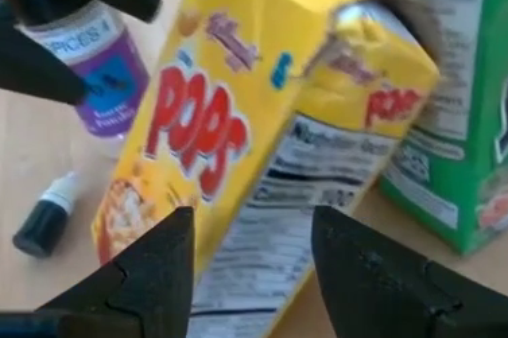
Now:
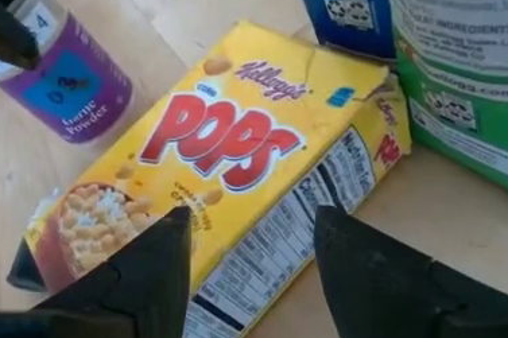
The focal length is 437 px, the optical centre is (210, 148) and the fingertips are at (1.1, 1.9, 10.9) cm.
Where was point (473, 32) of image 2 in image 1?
[433, 100]
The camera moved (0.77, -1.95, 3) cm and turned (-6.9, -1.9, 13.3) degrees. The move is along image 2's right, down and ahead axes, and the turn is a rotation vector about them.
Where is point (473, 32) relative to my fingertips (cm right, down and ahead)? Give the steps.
Match in image 1: (433, 100)
Lens distortion: small
Without the rotation = (433, 100) rotated by (6.9, 1.9, -13.3) degrees = (434, -10)
Parallax in y = -10 - 32 = -42 px
Pixels from centre = -10 - 148 = -158 px
Depth = (focal length × move down - pixels from centre × move ahead) / parallax = (437 × (-1.95) - (-158) × 3) / (-42) = (-852.15 - (-474)) / (-42) = -378.15 / (-42) = 9.0 cm
Right of the camera = (x - centre x) × depth / focal length = (473 - 210) × 9.0 / 437 = 5.4 cm
Down from the camera = (y - centre y) × depth / focal length = (32 - 148) × 9.0 / 437 = -2.4 cm
From the fingertips = (right, down, depth) - fingertips = (5.4, -2.4, 9.0) - (1.1, 1.9, 10.9) = (4.3, -4.3, -1.9) cm
Between the fingers? no
